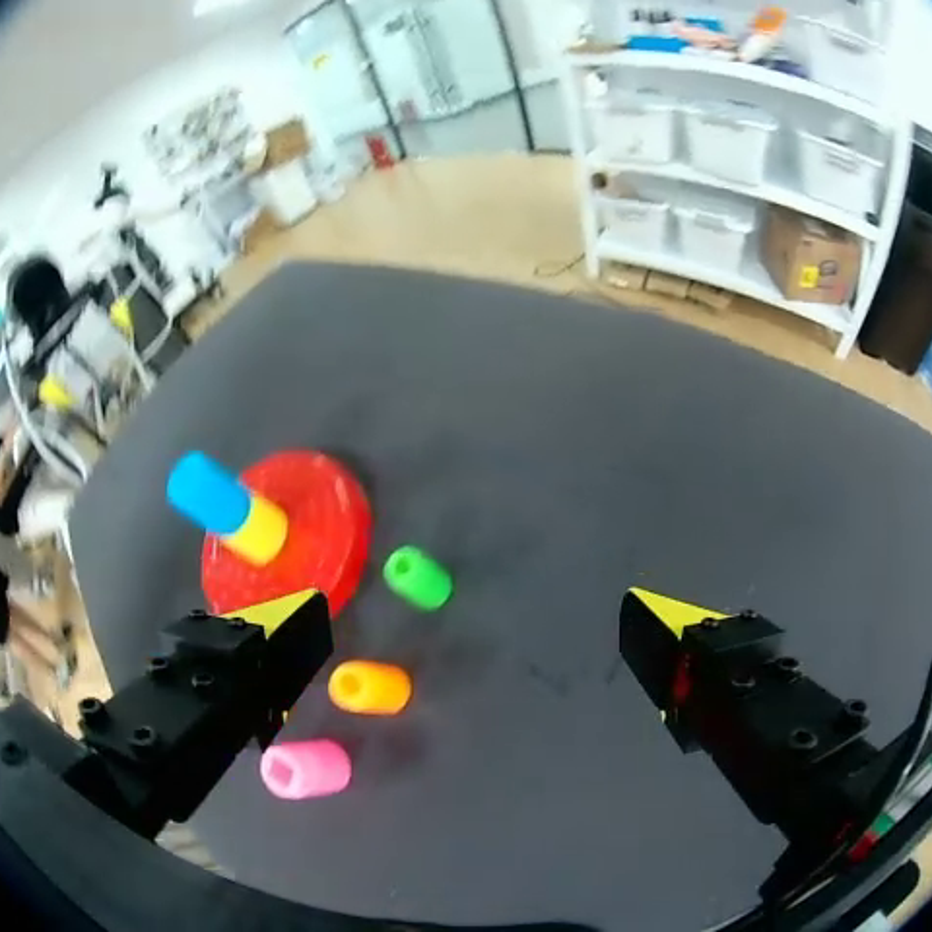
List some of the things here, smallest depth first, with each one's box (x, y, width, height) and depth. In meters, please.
pink cylinder: [260, 740, 91, 60]; 0.176 m
orange cylinder: [328, 660, 84, 55]; 0.200 m
blue cylinder: [167, 450, 85, 86]; 0.218 m
green cylinder: [383, 546, 69, 66]; 0.228 m
yellow cylinder: [219, 493, 68, 74]; 0.270 m
red round base: [200, 450, 171, 167]; 0.286 m
white plastic bin: [590, 95, 86, 68]; 0.961 m
white plastic bin: [676, 202, 79, 70]; 1.156 m
white plastic bin: [596, 196, 74, 54]; 1.315 m
brown cardboard box: [687, 282, 47, 31]; 1.319 m
brown cardboard box: [645, 270, 44, 29]; 1.431 m
brown cardboard box: [600, 262, 49, 27]; 1.549 m
brown cardboard box: [262, 118, 49, 51]; 2.736 m

